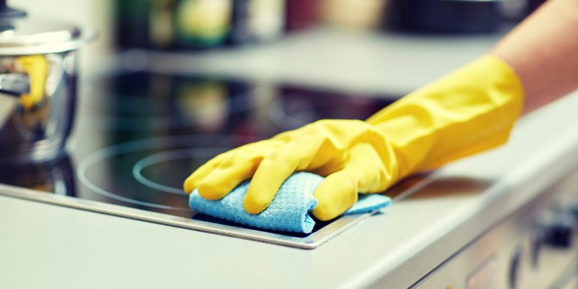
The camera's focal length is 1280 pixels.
Does the yellow rubber glove @ column 375, row 142 lie beyond 2500 mm of the camera?
Answer:
no
I want to know how far the textured microfiber cloth @ column 281, row 206 is from the camera.
Answer:
914 mm
Can you tell if the point at column 290, row 188 is more than 500 mm away from the camera?
Answer:
yes
